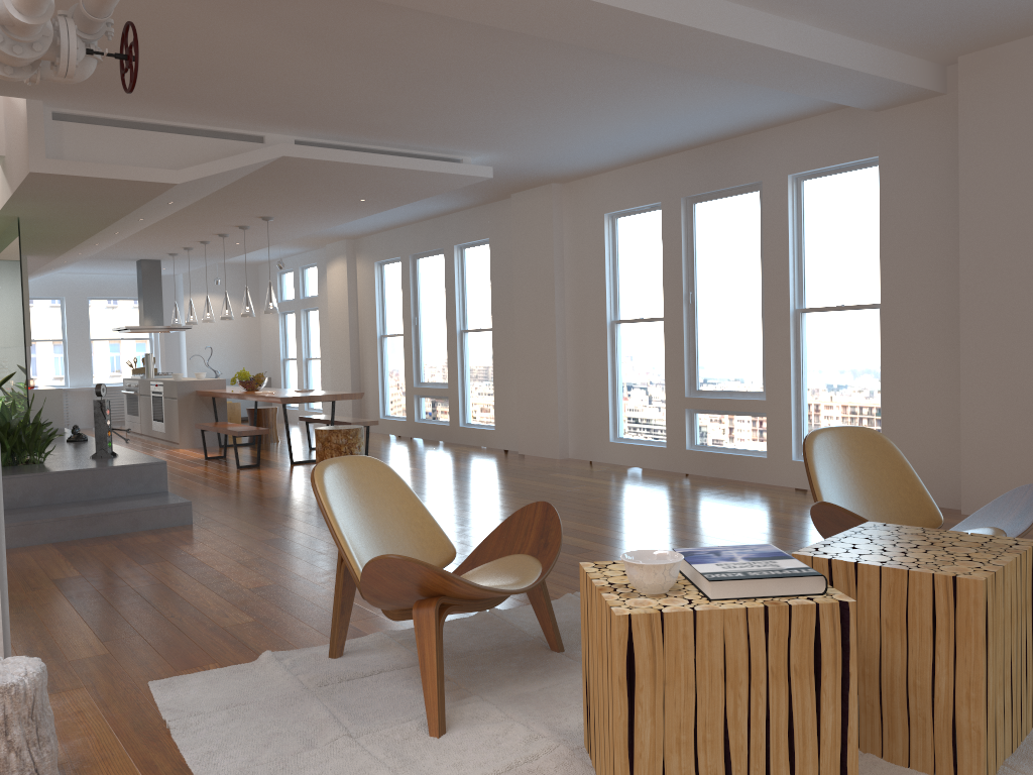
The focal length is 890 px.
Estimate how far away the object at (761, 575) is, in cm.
221.6
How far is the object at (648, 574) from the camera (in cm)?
214.8
